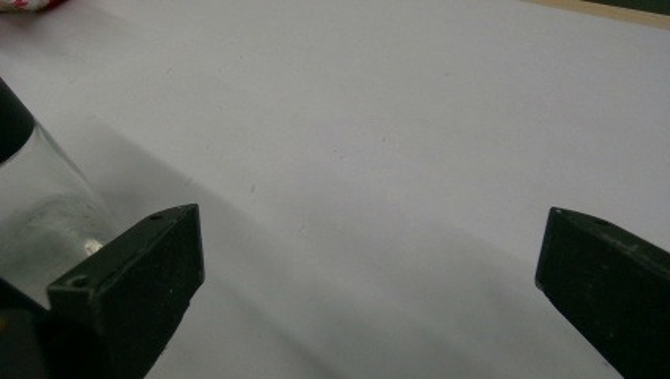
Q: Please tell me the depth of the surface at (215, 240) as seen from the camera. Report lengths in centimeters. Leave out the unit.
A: 15.1
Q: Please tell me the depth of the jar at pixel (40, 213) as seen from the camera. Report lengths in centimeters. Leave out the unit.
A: 16.2
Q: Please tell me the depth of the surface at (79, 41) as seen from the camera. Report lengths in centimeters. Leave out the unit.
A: 27.5
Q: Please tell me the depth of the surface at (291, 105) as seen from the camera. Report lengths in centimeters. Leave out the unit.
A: 21.3
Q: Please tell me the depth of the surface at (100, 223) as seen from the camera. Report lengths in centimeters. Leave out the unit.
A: 15.8
